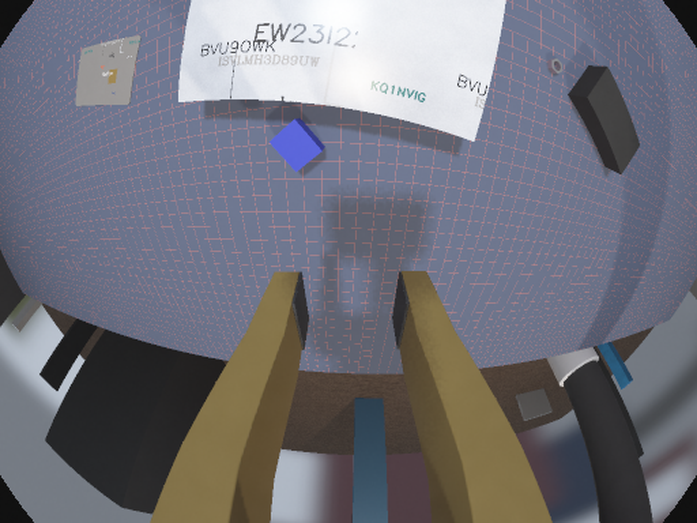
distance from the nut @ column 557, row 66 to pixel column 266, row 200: 222mm
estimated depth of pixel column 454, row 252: 178mm
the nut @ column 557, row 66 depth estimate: 90mm
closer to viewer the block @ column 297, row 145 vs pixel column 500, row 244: The block @ column 297, row 145
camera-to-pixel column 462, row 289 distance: 198mm
